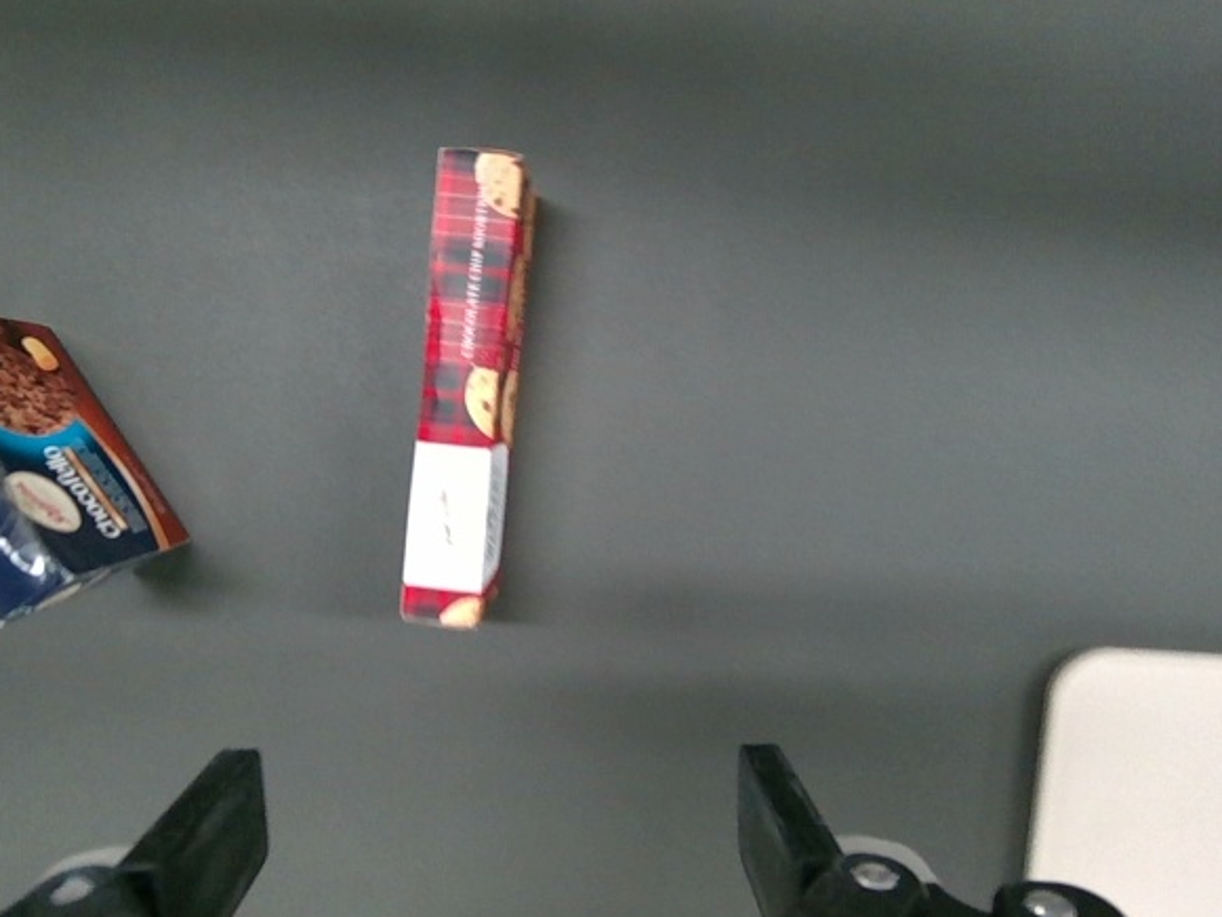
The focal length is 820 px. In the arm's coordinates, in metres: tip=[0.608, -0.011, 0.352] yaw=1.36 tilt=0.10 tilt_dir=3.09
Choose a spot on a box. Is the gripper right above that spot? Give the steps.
Box: pixel (467, 446)
Where the gripper would land: (540, 538)
Gap right in the picture ≈ -0.033 m
Gap up in the picture ≈ 0.056 m
Picture right, in the arm's axes = (cos(yaw), sin(yaw)) = (cos(1.36), sin(1.36)) = (0.209, 0.978)
Picture up, in the arm's axes = (-sin(yaw), cos(yaw)) = (-0.978, 0.209)
Move = gap right · picture right + gap up · picture up = -0.033 · (0.209, 0.978) + 0.056 · (-0.978, 0.209) = (-0.062, -0.021) m
New position = tip + move = (0.608, -0.011) + (-0.062, -0.021) = (0.546, -0.032) m
Length of the move = √((-0.062)² + (-0.021)²) = 0.065 m
Lined up (within 0.02 m)? 0.065 ≥ 0.02, so no
